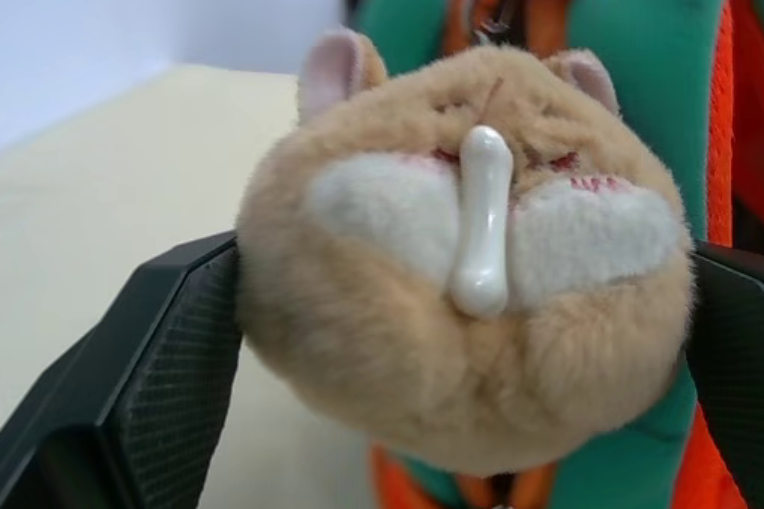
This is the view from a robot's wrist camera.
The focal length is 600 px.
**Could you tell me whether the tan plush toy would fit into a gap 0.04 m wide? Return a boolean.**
false

